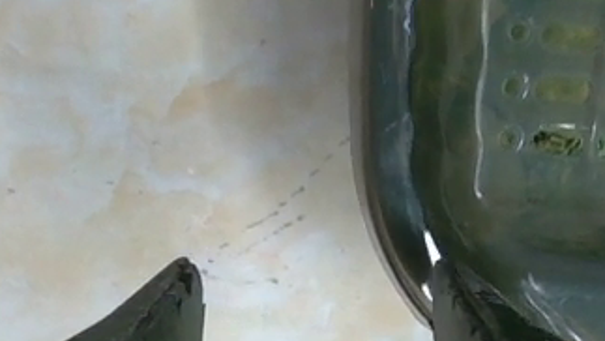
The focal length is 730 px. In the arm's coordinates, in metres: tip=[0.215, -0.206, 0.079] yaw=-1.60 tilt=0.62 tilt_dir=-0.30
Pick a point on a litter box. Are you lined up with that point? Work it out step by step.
Litter box: at (506, 162)
Spot straight below the gripper: (279, 192)
Gap right in the image ≈ 0.034 m
Gap up in the image ≈ 0.026 m
Image right, in the arm's axes = (cos(yaw), sin(yaw)) = (cos(-1.60), sin(-1.60)) = (-0.029, -1.000)
Image up, in the arm's axes = (-sin(yaw), cos(yaw)) = (1.000, -0.029)
Move = gap right × image right + gap up × image up = 0.034 × (-0.029, -1.000) + 0.026 × (1.000, -0.029) = (0.025, -0.035) m
Goal = tip + move = (0.215, -0.206) + (0.025, -0.035) = (0.240, -0.241) m
Distance to move = √(0.025² + (-0.035)²) = 0.043 m
Lined up (within 0.02 m)? 0.043 ≥ 0.02, so no
